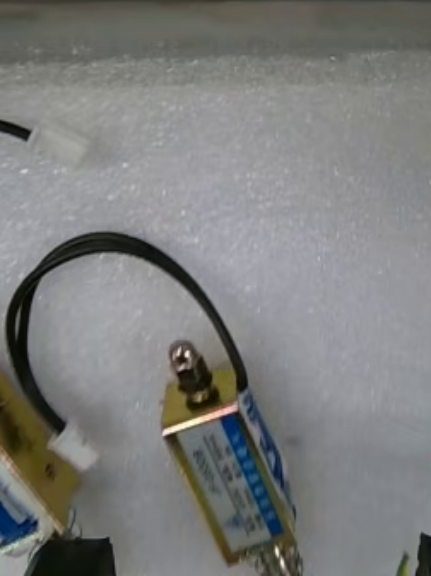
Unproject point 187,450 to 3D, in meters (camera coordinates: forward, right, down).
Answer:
(0.116, -0.005, 0.027)

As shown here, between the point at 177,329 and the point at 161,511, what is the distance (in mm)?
39

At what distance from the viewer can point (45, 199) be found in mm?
114

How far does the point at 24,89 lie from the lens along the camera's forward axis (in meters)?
0.11

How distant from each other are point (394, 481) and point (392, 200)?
57 mm

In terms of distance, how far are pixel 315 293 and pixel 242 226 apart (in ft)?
0.06

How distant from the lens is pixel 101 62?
0.11 metres

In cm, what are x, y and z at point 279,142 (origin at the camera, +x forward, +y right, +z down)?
(11.1, 1.1, -2.4)

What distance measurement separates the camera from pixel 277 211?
0.12 meters

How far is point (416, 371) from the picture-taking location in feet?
0.41

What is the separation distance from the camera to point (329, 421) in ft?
0.42

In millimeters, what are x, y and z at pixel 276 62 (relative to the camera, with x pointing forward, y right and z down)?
(106, 10, -37)

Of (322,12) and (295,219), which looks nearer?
(322,12)

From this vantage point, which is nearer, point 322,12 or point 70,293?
point 322,12

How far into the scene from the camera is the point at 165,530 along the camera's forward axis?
13.7 cm

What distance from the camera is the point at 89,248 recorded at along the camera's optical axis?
0.12m

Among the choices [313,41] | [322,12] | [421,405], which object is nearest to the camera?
[322,12]

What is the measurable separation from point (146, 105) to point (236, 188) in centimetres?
2.0

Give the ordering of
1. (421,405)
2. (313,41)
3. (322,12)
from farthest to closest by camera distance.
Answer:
(421,405) → (313,41) → (322,12)

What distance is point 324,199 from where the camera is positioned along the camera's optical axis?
114 mm

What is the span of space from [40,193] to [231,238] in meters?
0.03

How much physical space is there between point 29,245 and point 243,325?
4.0 centimetres

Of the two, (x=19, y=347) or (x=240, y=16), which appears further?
(x=19, y=347)
